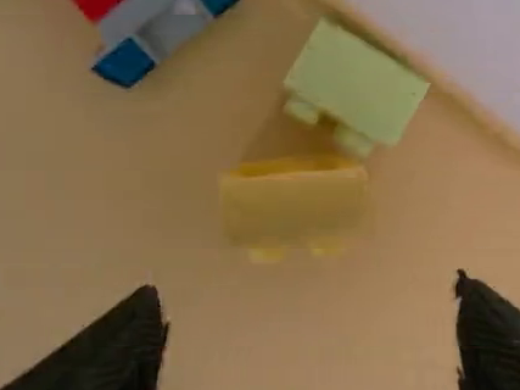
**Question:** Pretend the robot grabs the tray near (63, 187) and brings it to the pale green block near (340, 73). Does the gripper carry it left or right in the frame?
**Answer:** Right.

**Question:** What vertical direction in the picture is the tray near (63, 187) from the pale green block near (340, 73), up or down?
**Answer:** Down.

